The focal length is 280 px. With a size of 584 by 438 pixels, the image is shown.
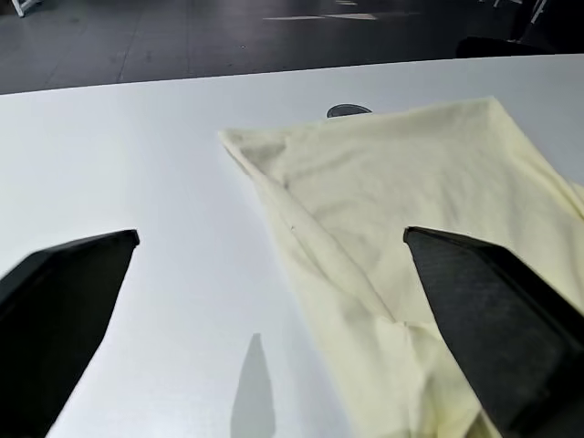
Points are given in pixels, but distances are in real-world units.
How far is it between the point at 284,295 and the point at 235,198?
110mm

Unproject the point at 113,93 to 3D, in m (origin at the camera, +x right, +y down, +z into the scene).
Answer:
(-0.238, -0.184, 0.368)

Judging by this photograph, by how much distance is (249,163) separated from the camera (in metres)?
0.289

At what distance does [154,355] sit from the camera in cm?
16.6

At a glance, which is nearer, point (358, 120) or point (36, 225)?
point (36, 225)

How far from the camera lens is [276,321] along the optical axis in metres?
0.181

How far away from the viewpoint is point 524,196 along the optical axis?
26.9cm

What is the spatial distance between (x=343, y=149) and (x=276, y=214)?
0.129 meters

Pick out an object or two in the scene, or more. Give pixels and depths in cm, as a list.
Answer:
- T-shirt (401,182): 27.9 cm

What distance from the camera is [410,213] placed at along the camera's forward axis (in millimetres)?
250

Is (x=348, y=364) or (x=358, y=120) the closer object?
(x=348, y=364)

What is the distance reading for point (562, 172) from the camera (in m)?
0.299

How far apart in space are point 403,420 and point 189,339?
0.131m

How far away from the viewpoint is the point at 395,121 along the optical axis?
0.354m

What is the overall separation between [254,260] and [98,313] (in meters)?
0.136

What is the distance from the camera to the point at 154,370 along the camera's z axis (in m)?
0.160

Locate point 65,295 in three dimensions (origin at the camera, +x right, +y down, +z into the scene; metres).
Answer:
(-0.054, 0.015, 0.065)
